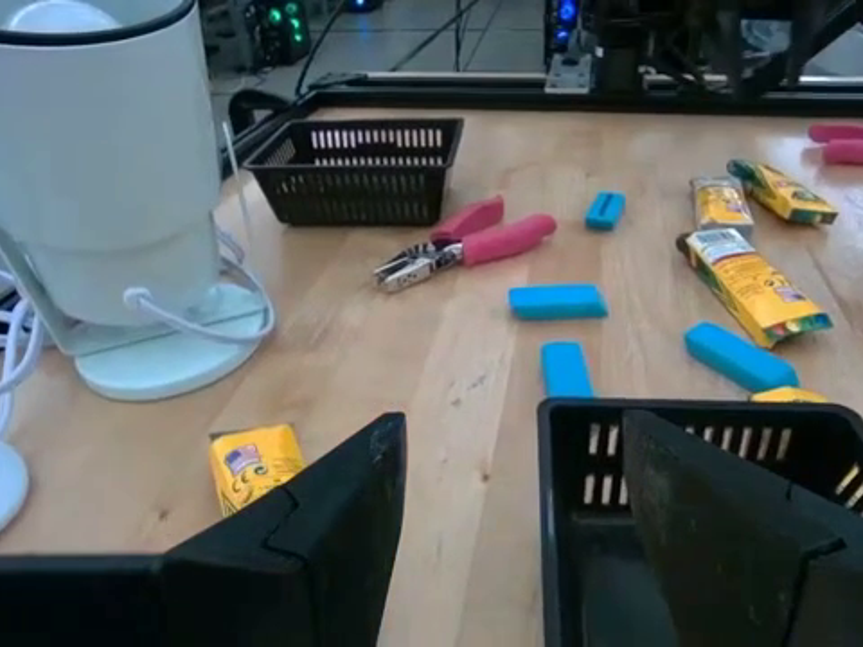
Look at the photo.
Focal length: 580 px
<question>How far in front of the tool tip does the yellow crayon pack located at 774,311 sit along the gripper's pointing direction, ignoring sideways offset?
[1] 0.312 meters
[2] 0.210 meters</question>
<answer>[2]</answer>
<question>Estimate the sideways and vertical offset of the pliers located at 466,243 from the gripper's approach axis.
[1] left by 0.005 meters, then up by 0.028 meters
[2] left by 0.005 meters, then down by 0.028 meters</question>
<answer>[2]</answer>
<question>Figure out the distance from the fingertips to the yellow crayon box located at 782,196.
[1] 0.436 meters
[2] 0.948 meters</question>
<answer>[1]</answer>
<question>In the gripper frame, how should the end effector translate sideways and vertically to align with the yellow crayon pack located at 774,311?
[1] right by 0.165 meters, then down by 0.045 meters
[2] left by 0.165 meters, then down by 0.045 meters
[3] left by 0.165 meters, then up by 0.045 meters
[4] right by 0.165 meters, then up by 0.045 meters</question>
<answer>[1]</answer>
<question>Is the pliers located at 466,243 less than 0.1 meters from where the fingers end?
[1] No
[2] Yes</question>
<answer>[1]</answer>
